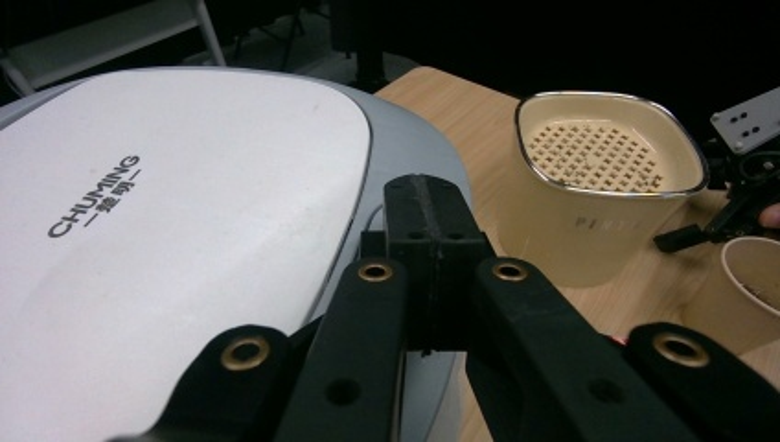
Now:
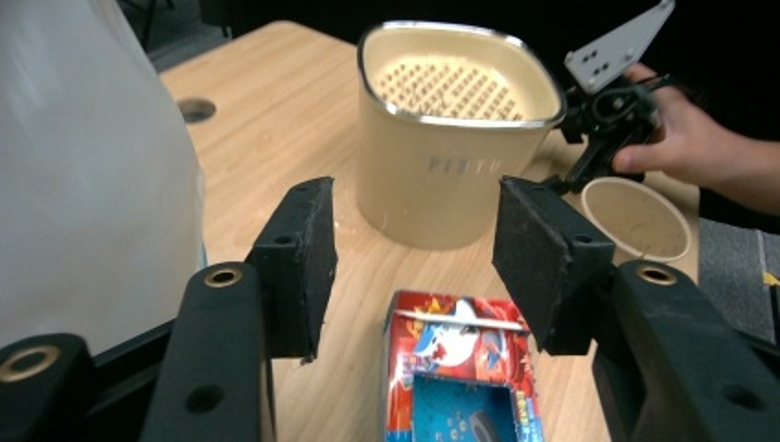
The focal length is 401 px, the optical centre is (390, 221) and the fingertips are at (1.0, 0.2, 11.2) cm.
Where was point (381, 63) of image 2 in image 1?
[532, 126]
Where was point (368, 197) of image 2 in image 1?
[509, 237]
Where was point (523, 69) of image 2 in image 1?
[664, 131]
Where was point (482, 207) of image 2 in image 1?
[617, 255]
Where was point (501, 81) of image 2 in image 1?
[640, 141]
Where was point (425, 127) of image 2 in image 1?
[571, 193]
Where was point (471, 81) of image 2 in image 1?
[612, 142]
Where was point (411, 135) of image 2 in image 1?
[557, 196]
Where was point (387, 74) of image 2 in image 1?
[535, 136]
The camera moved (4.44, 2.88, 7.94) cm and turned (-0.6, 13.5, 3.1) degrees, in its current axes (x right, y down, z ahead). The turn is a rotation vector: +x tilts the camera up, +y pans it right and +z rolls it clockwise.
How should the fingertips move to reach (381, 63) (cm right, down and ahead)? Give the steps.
Same point in image 1: (532, 126)
Lens distortion: small
Corrected for the turn = (532, 126) rotated by (0.6, -13.5, -3.1) degrees = (427, 122)
Parallax in y = 122 − 63 = 59 px
Pixels from centre = 122 − 221 = -99 px
Depth = (focal length × move down − pixels from centre × move ahead) ÷ parallax = (401 × 2.88 − (-99) × 7.94) ÷ 59 = (1154.88 − (-786.06)) ÷ 59 = 1940.94 ÷ 59 = 32.9 cm
Right of the camera = (x − centre x) × depth ÷ focal length = (381 − 390) × 32.9 ÷ 401 = -0.7 cm
Down from the camera = (y − centre y) × depth ÷ focal length = (63 − 221) × 32.9 ÷ 401 = -13.0 cm
From the fingertips = (right, down, depth) − fingertips = (-0.7, -13.0, 32.9) − (1.0, 0.2, 11.2) = (-1.7, -13.2, 21.7) cm
Between the fingers? no
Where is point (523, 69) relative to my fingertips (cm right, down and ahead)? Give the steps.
Same point in image 1: (664, 131)
Lens distortion: small
Corrected for the turn = (664, 131) rotated by (0.6, -13.5, -3.1) degrees = (539, 127)
Parallax in y = 127 − 69 = 58 px
Pixels from centre = 127 − 221 = -94 px
Depth = (focal length × move down − pixels from centre × move ahead) ÷ parallax = (401 × 2.88 − (-94) × 7.94) ÷ 58 = (1154.88 − (-746.36)) ÷ 58 = 1901.24 ÷ 58 = 32.8 cm
Right of the camera ≈ 11.0 cm
Down from the camera ≈ -12.6 cm
From the fingertips = (right, down, depth) − fingertips = (11.0, -12.6, 32.8) − (1.0, 0.2, 11.2) = (10.0, -12.8, 21.6) cm
Between the fingers? no
